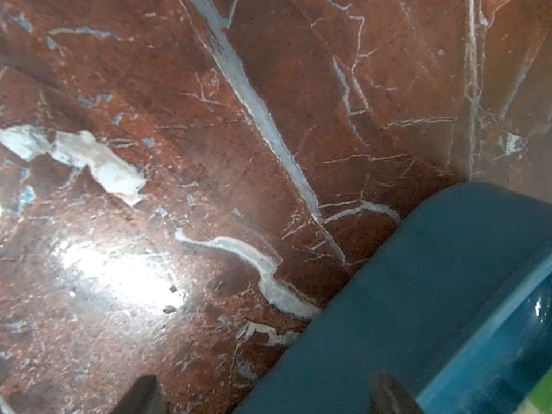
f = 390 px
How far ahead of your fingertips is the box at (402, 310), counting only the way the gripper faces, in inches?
1.7
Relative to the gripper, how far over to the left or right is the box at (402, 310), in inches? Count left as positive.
-2.0
